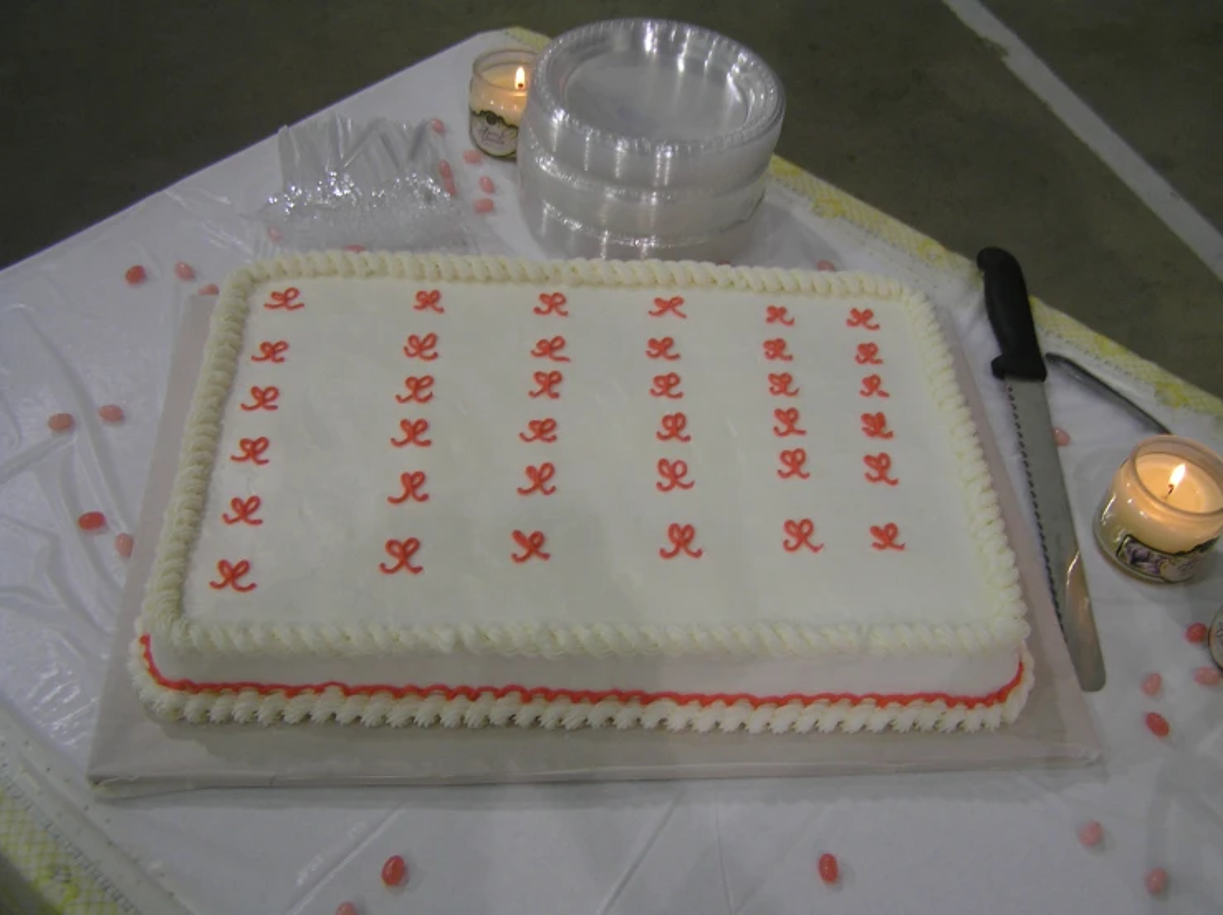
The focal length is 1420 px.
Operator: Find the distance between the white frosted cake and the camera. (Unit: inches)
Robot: 28.4 inches
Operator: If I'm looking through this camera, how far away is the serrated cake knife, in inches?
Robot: 33.5 inches
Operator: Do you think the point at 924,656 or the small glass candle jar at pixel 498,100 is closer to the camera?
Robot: the point at 924,656
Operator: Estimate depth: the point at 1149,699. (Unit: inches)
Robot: 30.1 inches
